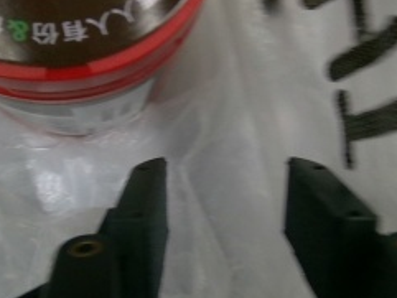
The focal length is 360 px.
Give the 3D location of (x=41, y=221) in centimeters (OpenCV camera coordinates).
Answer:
(-5.4, 2.5, 12.3)

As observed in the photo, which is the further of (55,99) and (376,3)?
(376,3)

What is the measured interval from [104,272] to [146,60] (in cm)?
3.8

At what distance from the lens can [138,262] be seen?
0.071 metres

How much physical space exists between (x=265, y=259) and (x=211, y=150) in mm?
49

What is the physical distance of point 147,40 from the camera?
2.44 inches

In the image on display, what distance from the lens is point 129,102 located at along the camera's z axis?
9.2 cm

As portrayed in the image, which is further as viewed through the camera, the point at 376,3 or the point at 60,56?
the point at 376,3

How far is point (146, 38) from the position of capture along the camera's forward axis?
0.062 m

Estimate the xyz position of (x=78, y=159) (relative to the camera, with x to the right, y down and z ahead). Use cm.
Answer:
(-4.2, 0.4, 12.6)

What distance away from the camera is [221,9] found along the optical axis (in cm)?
14.3

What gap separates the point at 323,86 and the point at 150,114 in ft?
0.246

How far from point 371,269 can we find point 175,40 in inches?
2.31

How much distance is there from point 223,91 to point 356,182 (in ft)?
0.233

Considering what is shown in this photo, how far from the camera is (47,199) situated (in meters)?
0.124

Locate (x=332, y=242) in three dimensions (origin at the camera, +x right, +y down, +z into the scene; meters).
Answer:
(0.027, 0.019, 0.072)

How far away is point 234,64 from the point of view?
14.3 centimetres

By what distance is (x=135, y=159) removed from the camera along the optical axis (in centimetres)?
13.2

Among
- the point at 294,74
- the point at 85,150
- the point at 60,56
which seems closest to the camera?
the point at 60,56

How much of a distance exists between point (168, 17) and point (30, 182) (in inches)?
3.43

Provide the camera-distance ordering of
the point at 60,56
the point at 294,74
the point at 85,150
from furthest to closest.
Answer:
1. the point at 294,74
2. the point at 85,150
3. the point at 60,56

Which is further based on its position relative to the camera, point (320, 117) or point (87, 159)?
point (320, 117)

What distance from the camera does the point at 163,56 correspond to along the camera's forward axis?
0.072 m
